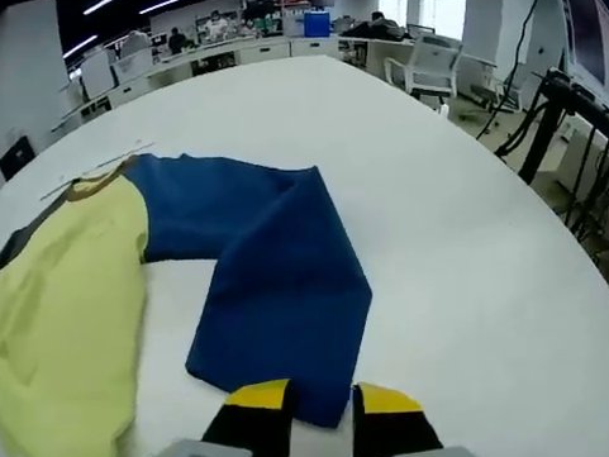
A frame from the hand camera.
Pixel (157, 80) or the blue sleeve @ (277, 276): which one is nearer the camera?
blue sleeve @ (277, 276)
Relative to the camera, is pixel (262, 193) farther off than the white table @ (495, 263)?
Yes.
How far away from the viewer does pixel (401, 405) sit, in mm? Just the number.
73
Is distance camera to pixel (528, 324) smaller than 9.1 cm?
No.
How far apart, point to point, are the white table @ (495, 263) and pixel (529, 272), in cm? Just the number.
3.4
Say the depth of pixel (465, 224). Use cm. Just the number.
18.9
